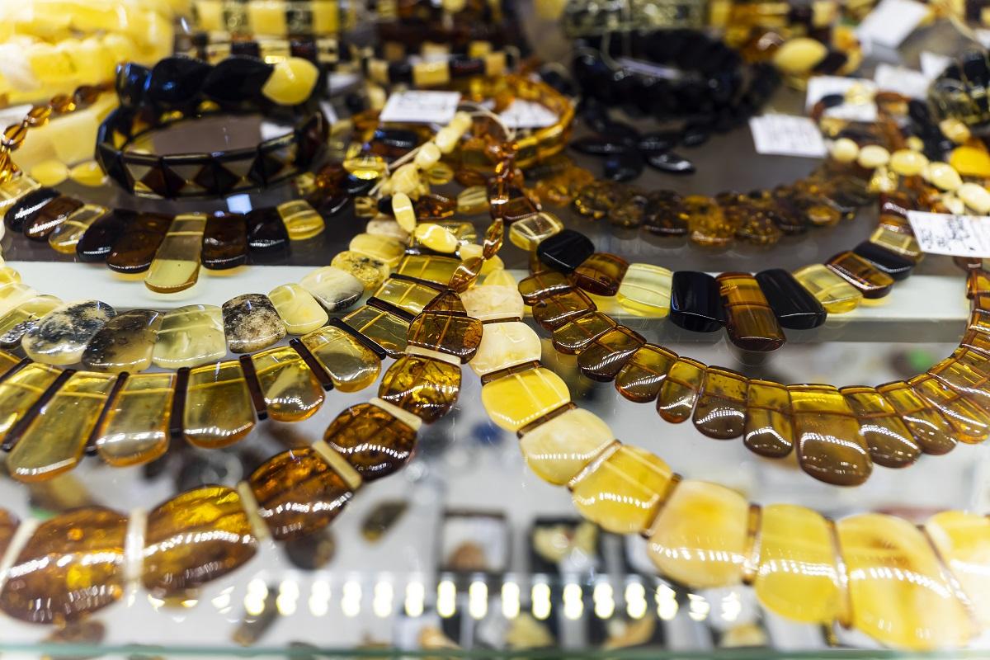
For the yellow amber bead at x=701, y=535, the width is 0.022 m.
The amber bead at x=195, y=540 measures 0.027 m across.
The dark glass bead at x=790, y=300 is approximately 0.011 m in width.
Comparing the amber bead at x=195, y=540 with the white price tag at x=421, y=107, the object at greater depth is the white price tag.
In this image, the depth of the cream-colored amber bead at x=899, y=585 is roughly 0.203 m.
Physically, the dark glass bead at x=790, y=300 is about 0.022 m in length.
